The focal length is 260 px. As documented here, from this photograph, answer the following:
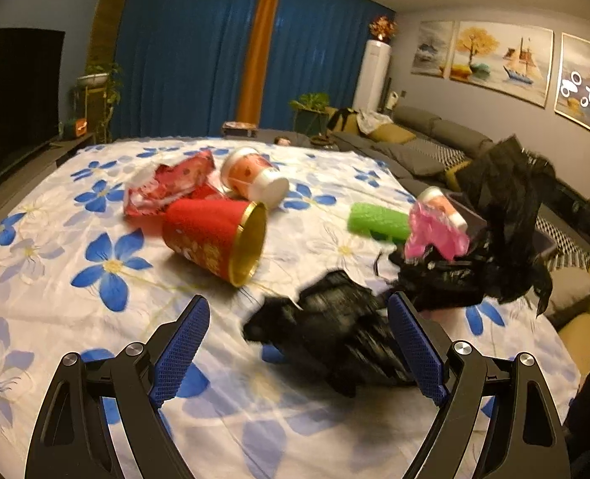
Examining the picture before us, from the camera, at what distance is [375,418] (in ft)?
0.45

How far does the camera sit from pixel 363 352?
135mm

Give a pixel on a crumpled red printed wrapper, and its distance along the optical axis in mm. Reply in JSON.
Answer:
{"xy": [168, 182], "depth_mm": 261}

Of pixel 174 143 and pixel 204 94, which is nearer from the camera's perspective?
pixel 174 143

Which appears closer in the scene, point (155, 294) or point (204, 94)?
point (155, 294)

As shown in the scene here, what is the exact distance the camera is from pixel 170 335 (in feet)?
0.26

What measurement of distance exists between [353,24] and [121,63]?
120.66 inches

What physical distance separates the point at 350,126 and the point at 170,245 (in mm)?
2822

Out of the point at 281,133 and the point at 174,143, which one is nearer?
the point at 174,143

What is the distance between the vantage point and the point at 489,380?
55mm

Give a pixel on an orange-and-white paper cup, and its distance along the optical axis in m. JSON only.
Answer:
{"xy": [254, 176], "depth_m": 0.315}

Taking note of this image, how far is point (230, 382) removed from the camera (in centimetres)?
14.6

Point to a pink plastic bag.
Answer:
[436,234]

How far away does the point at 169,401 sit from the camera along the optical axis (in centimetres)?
12.3

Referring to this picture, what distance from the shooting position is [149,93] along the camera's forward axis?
7.765 feet

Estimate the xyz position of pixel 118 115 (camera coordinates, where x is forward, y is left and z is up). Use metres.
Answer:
(2.368, 2.252, 1.536)

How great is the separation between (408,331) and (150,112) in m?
3.45

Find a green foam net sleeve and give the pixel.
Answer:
[378, 220]

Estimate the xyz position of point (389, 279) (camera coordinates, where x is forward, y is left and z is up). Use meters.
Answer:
(0.267, -0.105, -0.045)

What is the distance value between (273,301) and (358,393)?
0.09 meters

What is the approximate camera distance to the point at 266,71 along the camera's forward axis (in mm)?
2648
